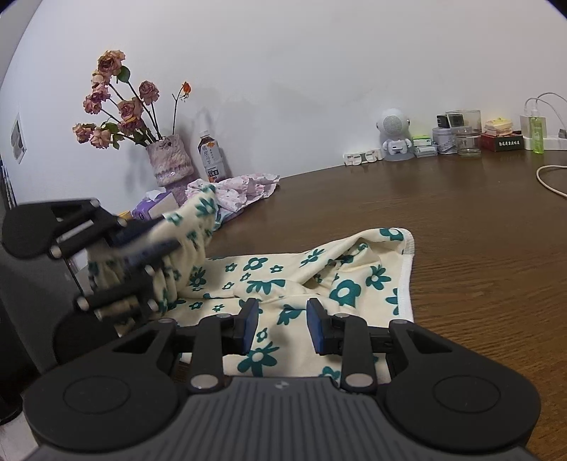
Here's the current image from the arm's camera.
[INFO] the spot at x=168, y=35 observed depth: 65.0 cm
[INFO] more remote of the spot at x=346, y=27 and the spot at x=214, y=140: the spot at x=214, y=140
[INFO] Euclidean the spot at x=214, y=140–the spot at x=277, y=201: 36.0 cm
[INFO] the spot at x=368, y=331 depth from viewpoint: 8.4 cm
